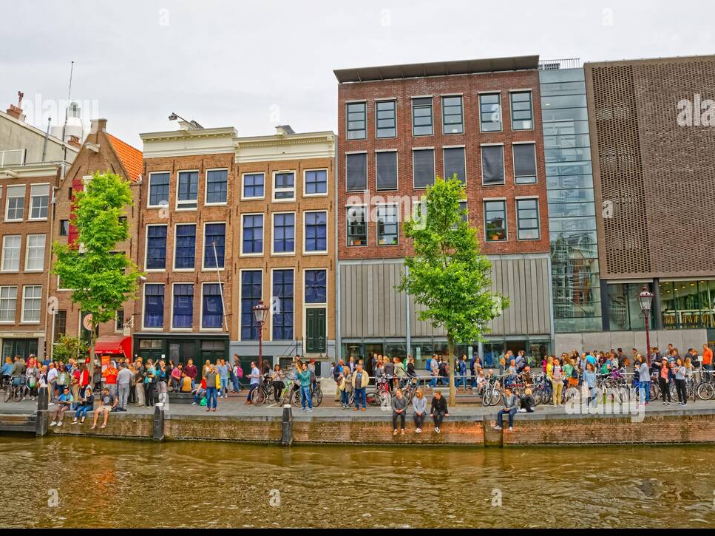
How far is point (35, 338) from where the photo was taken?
38352 millimetres

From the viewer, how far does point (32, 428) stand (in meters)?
23.5

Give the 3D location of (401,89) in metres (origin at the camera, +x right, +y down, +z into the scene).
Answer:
(2.50, -10.18, 34.68)

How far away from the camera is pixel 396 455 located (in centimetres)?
1898

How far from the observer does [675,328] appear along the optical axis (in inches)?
1220

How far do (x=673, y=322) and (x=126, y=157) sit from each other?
111 ft

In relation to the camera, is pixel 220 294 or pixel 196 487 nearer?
pixel 196 487

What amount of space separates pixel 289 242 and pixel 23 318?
57.5 feet

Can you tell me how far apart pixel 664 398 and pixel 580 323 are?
10678 mm

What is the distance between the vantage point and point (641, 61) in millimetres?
31937

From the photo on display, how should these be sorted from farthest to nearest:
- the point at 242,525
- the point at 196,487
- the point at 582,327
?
the point at 582,327
the point at 196,487
the point at 242,525

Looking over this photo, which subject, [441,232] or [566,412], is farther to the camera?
[441,232]

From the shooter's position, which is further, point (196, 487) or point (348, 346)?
point (348, 346)

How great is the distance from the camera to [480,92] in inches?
1328

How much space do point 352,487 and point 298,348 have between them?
18.7 meters

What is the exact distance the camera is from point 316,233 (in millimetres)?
34631

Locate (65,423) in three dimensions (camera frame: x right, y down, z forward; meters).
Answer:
(-10.80, 5.74, 23.61)

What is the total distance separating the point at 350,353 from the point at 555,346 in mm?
10852

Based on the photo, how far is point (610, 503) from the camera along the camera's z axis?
1320cm

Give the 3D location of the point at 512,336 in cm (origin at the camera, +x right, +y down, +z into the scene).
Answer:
(807, 356, 3173)

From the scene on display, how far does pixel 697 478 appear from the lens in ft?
49.3

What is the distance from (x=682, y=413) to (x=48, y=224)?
36.4 meters

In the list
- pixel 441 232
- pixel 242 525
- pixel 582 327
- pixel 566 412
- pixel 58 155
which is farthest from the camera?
pixel 58 155
